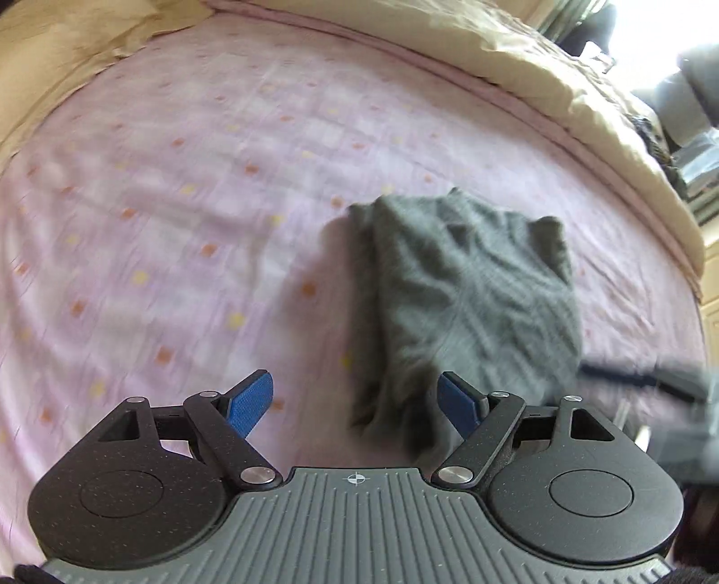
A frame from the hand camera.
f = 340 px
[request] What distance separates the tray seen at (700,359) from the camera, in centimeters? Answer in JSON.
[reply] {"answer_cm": null}
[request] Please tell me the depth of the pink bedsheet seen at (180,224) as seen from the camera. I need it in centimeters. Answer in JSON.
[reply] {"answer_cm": 22.9}
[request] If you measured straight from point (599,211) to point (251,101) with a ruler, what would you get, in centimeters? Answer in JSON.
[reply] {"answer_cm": 56.4}
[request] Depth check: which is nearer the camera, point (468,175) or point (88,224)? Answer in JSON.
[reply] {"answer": "point (88,224)"}
